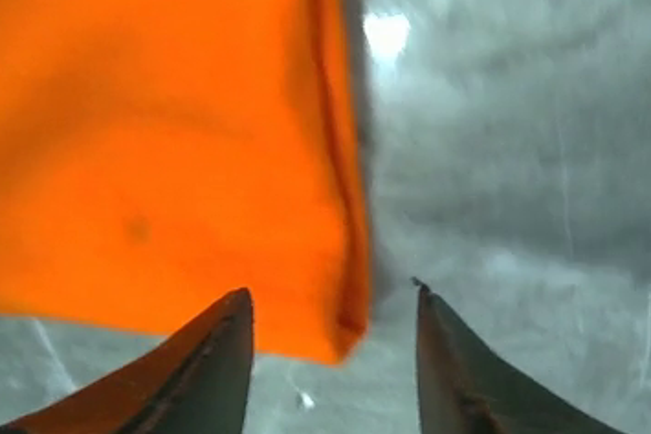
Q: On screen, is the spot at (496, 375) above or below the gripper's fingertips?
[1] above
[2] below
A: [2] below
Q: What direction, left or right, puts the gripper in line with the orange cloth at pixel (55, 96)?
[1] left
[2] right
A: [1] left
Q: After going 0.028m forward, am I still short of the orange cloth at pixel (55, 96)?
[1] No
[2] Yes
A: [2] Yes
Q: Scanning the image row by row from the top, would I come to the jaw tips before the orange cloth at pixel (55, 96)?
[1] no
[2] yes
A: [1] no
